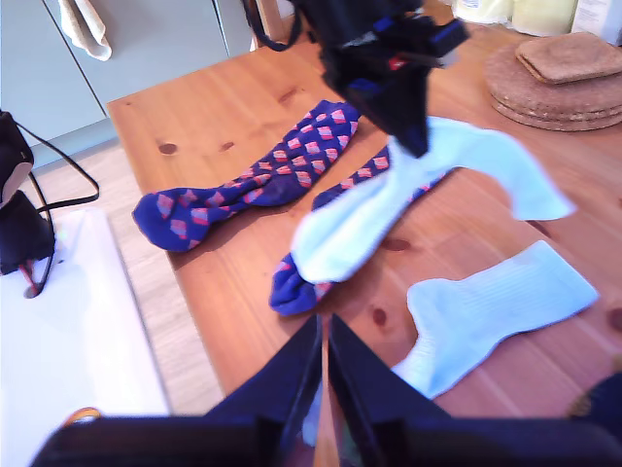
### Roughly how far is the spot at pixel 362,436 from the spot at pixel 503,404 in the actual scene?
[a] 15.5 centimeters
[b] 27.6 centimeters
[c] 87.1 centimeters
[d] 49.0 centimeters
[b]

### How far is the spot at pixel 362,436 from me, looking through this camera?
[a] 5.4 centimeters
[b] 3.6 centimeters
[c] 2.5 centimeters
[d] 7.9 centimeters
[d]

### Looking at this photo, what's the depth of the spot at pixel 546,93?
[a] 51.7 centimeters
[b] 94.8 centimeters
[a]

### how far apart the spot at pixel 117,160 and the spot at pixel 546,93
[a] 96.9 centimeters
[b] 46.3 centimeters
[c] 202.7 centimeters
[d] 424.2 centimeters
[c]

